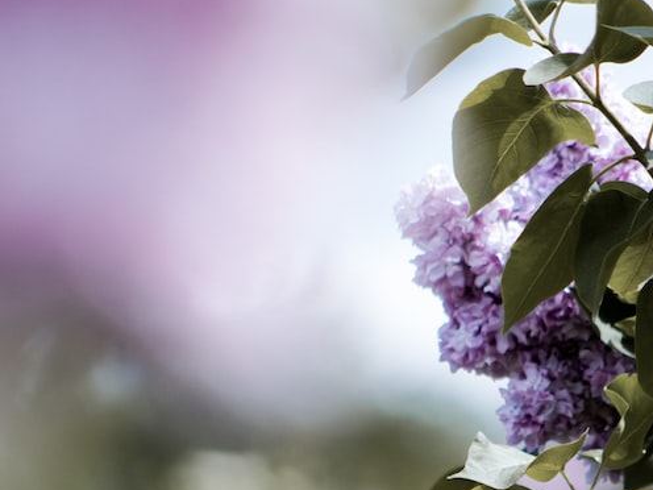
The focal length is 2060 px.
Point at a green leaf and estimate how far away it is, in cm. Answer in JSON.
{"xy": [545, 249], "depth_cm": 84.7}
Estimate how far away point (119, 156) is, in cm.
40.8
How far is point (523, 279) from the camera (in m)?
0.848
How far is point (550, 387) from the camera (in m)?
0.969
